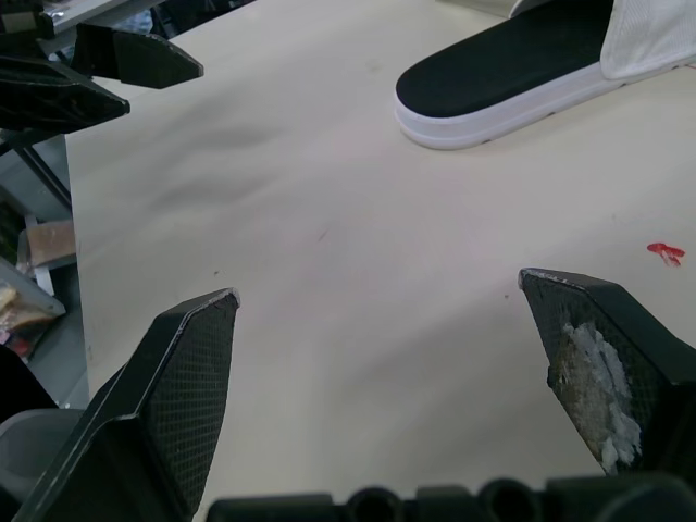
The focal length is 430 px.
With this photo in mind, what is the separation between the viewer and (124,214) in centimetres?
28.7

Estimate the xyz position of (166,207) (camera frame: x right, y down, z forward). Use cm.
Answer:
(-11.8, -4.0, 27.8)

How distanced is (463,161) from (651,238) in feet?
0.32

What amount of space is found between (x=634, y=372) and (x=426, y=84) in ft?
0.75

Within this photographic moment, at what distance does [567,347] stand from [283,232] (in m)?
0.17

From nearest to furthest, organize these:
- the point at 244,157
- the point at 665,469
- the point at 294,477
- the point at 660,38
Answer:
the point at 665,469
the point at 294,477
the point at 660,38
the point at 244,157

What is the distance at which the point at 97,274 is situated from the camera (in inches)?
9.92

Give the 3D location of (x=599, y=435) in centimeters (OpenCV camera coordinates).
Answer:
(4.3, 2.8, 7.1)

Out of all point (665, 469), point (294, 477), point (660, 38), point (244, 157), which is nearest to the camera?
point (665, 469)

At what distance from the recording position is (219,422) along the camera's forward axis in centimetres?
8.6

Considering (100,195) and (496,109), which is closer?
(496,109)

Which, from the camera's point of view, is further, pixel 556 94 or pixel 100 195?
pixel 100 195

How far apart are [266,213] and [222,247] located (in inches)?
1.23

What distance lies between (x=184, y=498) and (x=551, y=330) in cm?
7.5

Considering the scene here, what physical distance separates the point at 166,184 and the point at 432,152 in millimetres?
183

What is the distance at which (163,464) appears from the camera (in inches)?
2.47

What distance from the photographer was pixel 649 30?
206mm

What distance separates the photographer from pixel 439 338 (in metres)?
0.16

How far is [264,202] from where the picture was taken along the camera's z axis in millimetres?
250

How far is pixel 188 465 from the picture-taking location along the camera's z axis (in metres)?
0.07

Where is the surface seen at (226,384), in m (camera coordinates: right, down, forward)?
(-0.026, 0.025, 0.093)

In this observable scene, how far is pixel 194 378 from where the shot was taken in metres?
0.07
